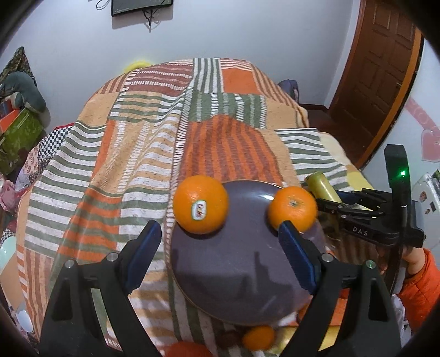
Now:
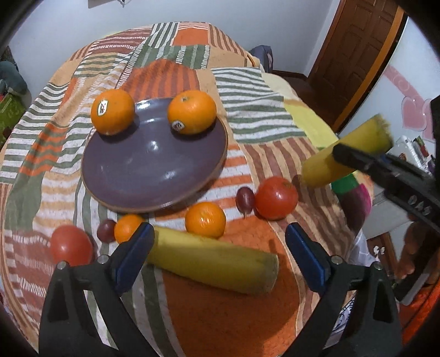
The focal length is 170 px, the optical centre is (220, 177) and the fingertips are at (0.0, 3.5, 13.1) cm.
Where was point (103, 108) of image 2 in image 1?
[201, 210]
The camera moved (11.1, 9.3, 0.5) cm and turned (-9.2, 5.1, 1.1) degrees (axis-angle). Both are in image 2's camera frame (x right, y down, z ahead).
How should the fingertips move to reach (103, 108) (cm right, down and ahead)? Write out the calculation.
In image 1: (201, 210)
Lens distortion: too large to triangulate
Depth ≈ 16.1 cm
Right of the camera ≈ -14.6 cm
Down from the camera ≈ -8.6 cm
Offset = (right, down, depth) - fingertips = (-14.6, -8.6, 16.1) - (0.0, 3.5, 13.1) = (-14.6, -12.1, 3.0) cm
Between the fingers? no
